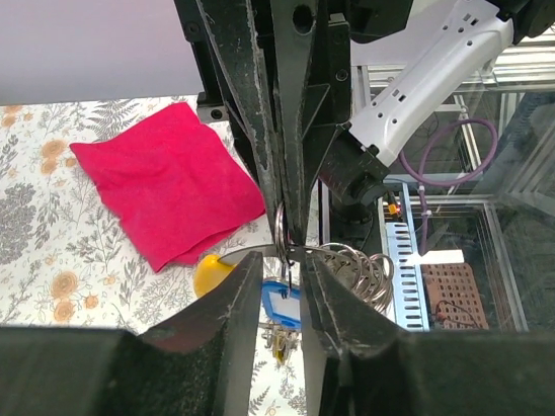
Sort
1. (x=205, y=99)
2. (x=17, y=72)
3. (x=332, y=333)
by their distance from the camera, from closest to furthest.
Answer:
(x=332, y=333) < (x=205, y=99) < (x=17, y=72)

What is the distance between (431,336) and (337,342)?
0.036m

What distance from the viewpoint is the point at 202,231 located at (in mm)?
560

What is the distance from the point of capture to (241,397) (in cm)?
8.3

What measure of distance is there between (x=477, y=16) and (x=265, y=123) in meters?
0.375

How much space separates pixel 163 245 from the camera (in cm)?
56.0

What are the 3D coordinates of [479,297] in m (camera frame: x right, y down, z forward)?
(0.261, 0.115, 0.497)

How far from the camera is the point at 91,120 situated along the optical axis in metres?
0.747

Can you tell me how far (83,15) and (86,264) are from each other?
1.410ft

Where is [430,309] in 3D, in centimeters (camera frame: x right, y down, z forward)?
(19.7, 13.0, 49.6)

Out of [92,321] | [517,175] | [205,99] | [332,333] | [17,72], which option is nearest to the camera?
[332,333]

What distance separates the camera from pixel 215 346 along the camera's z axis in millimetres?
62

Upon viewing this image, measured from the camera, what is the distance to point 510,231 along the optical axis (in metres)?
0.541

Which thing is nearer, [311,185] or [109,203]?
[311,185]

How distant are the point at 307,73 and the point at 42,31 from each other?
762mm

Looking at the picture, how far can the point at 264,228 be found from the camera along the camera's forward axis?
583 millimetres

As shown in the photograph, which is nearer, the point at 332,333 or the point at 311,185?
the point at 332,333

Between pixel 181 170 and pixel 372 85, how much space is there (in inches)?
14.84

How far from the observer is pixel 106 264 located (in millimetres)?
580

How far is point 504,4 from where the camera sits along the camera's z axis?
38.5cm

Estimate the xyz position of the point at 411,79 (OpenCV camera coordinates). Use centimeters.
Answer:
(14.9, -14.3, 43.3)

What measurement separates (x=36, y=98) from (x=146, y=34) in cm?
31.5

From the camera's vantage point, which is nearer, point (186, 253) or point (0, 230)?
point (186, 253)
